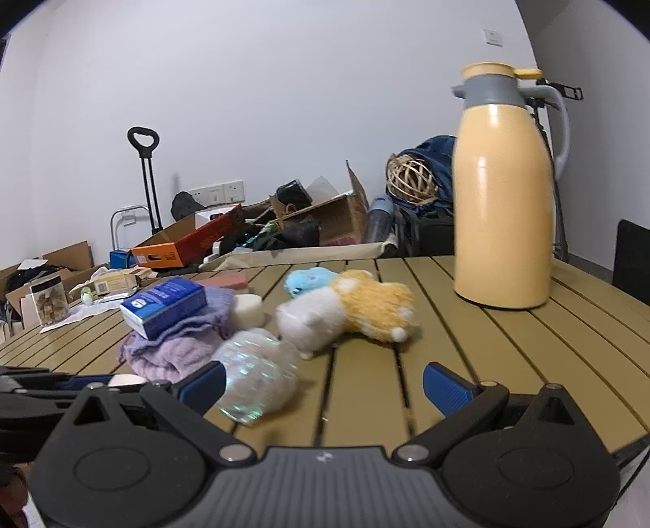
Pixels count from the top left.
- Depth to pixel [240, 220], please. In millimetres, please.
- approx. 979 millimetres
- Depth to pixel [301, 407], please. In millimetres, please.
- approx. 211 millimetres
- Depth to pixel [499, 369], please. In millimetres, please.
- approx. 221 millimetres
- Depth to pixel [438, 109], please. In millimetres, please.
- approx. 1010 millimetres
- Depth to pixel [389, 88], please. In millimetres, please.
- approx. 1007 millimetres
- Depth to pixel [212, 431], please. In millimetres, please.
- approx. 63 millimetres
